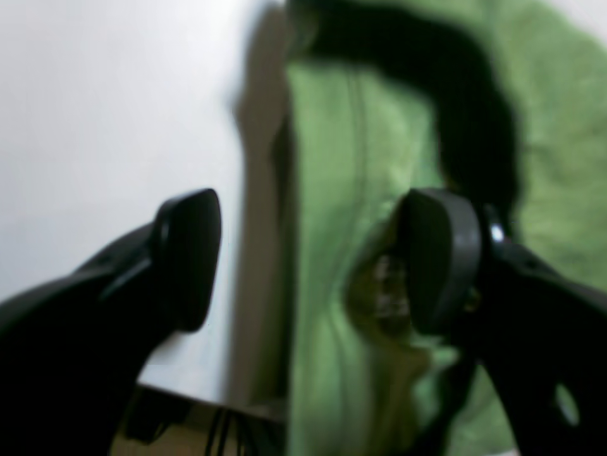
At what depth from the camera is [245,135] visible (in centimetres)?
12.3

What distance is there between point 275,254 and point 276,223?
0.012 meters

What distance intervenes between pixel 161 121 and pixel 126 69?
1.8cm

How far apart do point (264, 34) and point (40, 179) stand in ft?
0.281

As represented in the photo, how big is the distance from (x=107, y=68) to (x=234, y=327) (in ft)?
0.306

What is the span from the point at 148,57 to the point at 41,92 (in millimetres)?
32

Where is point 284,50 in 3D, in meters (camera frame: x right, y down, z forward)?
(-0.007, -0.064, 0.126)

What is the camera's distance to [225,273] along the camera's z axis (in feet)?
0.404

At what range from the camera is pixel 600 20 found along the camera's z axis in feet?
0.637

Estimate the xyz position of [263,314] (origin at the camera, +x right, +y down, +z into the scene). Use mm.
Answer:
(-15, 32, 129)

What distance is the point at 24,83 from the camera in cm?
9.9

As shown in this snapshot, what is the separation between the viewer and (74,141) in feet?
0.343

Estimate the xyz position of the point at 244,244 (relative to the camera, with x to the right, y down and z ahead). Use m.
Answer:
(-0.021, 0.006, 0.125)

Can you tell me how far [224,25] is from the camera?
11.8 cm

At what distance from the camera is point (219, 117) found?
0.119 meters

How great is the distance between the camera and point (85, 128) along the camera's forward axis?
10.6 cm

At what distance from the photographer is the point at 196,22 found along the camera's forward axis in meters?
0.115

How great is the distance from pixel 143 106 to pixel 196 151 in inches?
0.81
